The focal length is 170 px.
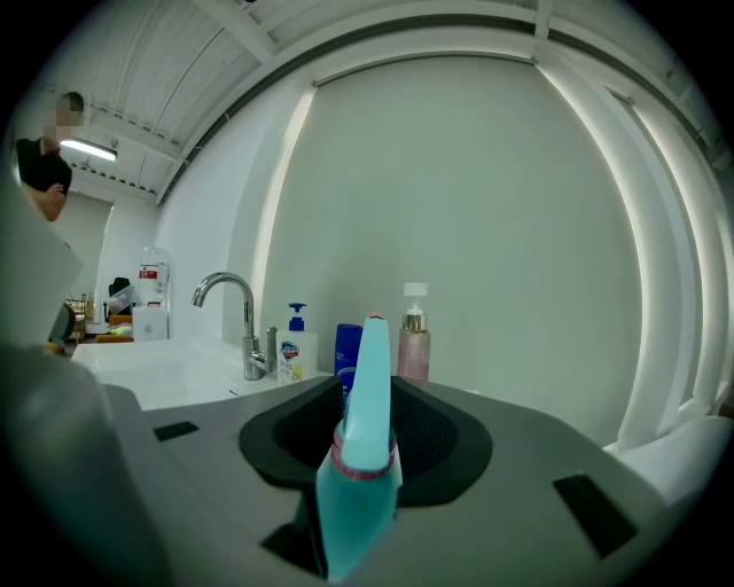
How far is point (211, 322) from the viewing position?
0.545 metres

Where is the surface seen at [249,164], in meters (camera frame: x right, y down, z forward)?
(-0.522, -0.566, 0.573)

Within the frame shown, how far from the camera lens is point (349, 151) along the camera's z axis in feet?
1.961

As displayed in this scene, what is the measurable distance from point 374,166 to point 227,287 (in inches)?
27.39

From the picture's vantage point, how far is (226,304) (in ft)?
1.742

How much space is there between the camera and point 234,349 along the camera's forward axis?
1.648 feet

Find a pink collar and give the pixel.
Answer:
(360, 475)

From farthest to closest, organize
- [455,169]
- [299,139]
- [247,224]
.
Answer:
1. [299,139]
2. [247,224]
3. [455,169]

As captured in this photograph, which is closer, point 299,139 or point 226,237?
point 226,237

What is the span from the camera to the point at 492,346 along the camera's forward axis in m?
0.390

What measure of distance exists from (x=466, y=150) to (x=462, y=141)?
5.0 centimetres

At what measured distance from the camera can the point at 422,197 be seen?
485 millimetres

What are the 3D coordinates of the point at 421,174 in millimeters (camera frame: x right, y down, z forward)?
(177, -386, 491)

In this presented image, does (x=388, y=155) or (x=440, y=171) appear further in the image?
(x=388, y=155)

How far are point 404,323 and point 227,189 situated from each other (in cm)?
96.3

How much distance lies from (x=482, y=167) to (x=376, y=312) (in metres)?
0.579

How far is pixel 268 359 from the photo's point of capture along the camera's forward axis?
0.353 metres

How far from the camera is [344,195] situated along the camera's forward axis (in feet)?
1.899
